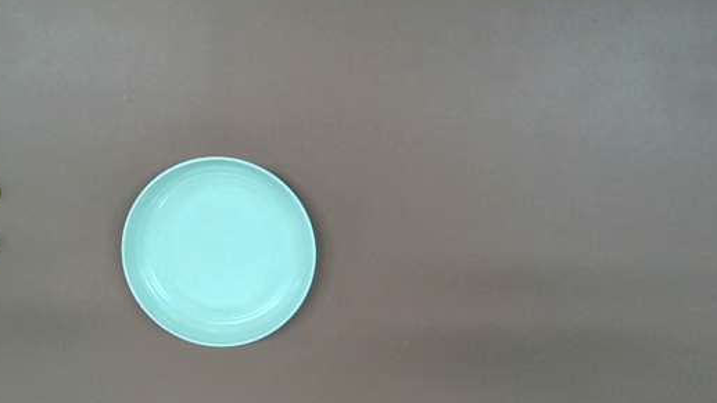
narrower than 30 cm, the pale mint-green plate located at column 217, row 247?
Yep

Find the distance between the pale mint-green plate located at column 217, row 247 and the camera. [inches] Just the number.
22.3

